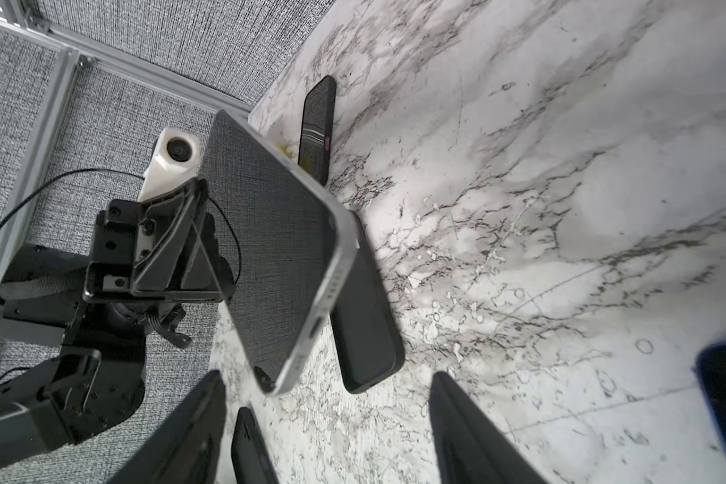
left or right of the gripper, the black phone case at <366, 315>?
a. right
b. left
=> a
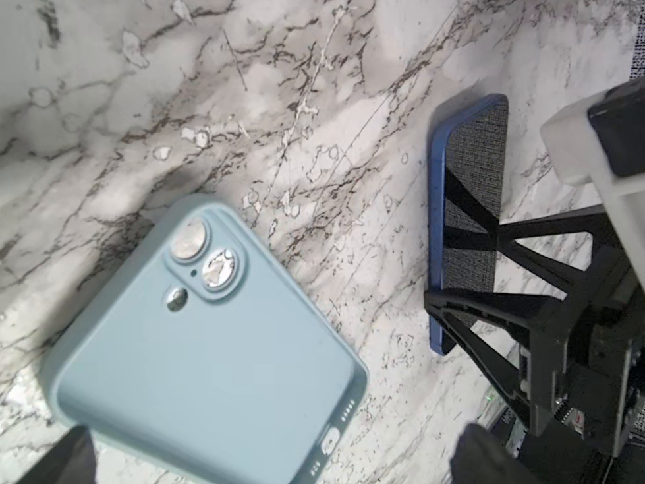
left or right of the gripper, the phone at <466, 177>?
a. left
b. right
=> b
